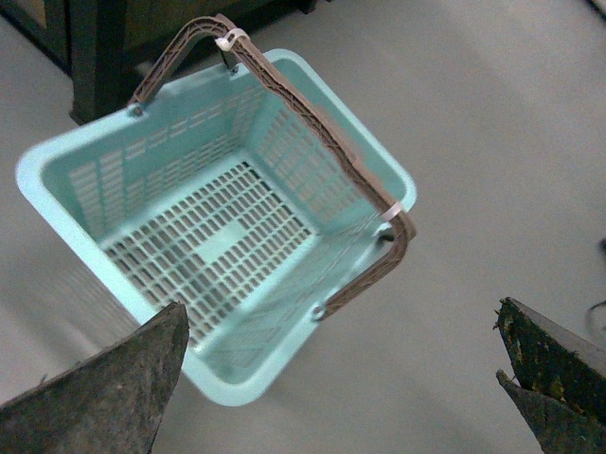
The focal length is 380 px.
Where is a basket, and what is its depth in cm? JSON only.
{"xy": [218, 198], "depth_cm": 59.8}
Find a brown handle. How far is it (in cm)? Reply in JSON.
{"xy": [218, 26], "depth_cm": 31.4}
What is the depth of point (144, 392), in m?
0.080
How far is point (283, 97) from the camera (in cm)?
30.9
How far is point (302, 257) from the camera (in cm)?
61.6
